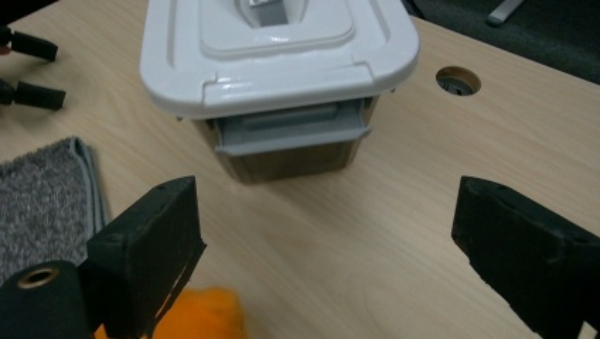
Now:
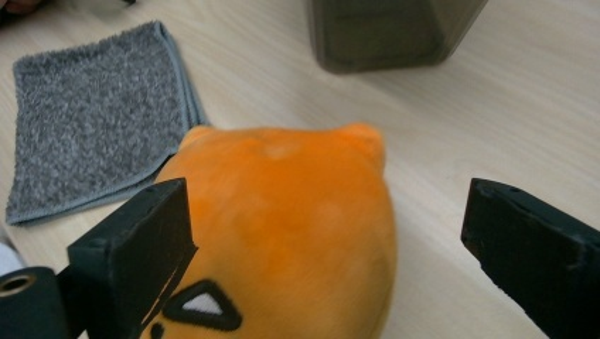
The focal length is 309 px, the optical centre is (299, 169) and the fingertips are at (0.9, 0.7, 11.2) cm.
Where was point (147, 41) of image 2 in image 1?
[62, 158]
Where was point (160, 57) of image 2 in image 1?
[73, 174]
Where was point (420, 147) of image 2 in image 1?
[317, 262]
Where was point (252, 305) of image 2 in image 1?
out of view
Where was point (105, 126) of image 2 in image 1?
[7, 256]
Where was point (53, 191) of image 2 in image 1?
out of view
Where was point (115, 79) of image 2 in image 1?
[24, 202]
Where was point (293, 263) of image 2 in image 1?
out of view
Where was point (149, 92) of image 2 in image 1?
[58, 214]
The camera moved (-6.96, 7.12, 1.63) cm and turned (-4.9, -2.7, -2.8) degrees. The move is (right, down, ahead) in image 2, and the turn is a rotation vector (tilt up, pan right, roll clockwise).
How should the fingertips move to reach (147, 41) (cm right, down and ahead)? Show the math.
Match in image 1: (62, 158)
Lens distortion: small
With the camera's turn undone = (62, 158) rotated by (4.9, 2.7, 2.8) degrees = (84, 121)
Disparity in y = 121 − 41 = 80 px
Pixels from centre = 121 − 169 = -48 px
Depth = (focal length × move down − pixels from centre × move ahead) / disparity = (309 × 7.12 − (-48) × 1.63) / 80 = (2200.08 − (-78.24)) / 80 = 2278.32 / 80 = 28.5 cm
Right of the camera = (x − centre x) × depth / focal length = (147 − 299) × 28.5 / 309 = -14.0 cm
Down from the camera = (y − centre y) × depth / focal length = (41 − 169) × 28.5 / 309 = -11.8 cm
Offset = (right, down, depth) − fingertips = (-14.0, -11.8, 28.5) − (0.9, 0.7, 11.2) = (-14.9, -12.5, 17.3) cm
Between the fingers? no
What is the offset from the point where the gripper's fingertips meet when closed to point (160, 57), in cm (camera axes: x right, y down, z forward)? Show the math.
Match in image 1: (73, 174)
Lens distortion: small
With the camera's turn undone = (73, 174) rotated by (4.9, 2.7, 2.8) degrees = (94, 137)
Disparity in y = 137 − 57 = 80 px
Pixels from centre = 137 − 169 = -32 px
Depth = (focal length × move down − pixels from centre × move ahead) / disparity = (309 × 7.12 − (-32) × 1.63) / 80 = (2200.08 − (-52.16)) / 80 = 2252.24 / 80 = 28.2 cm
Right of the camera = (x − centre x) × depth / focal length = (160 − 299) × 28.2 / 309 = -12.7 cm
Down from the camera = (y − centre y) × depth / focal length = (57 − 169) × 28.2 / 309 = -10.2 cm
Offset = (right, down, depth) − fingertips = (-12.7, -10.2, 28.2) − (0.9, 0.7, 11.2) = (-13.6, -10.9, 17.0) cm
Between the fingers? no
